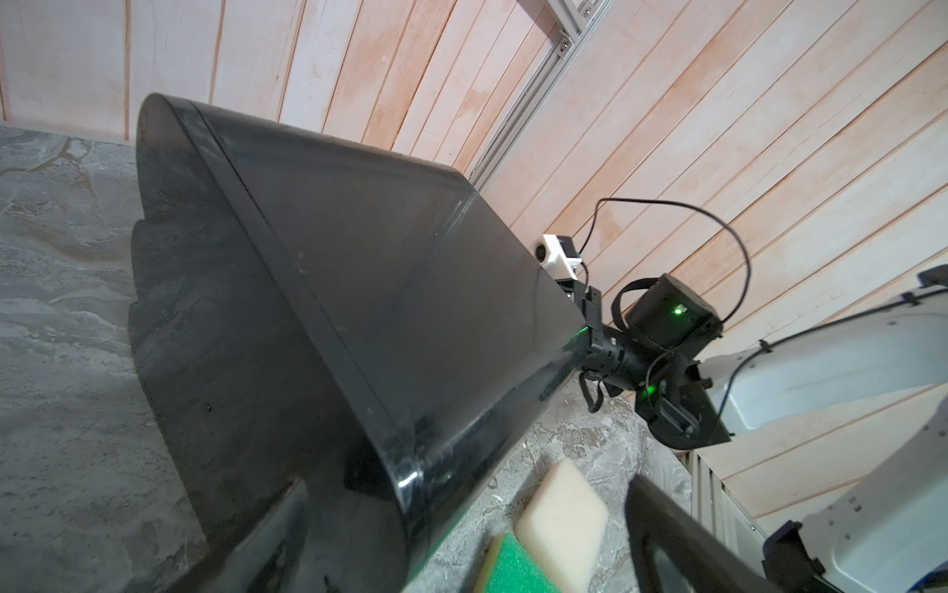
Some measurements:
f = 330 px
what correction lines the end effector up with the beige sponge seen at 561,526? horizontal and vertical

9.1cm right; 23.1cm down

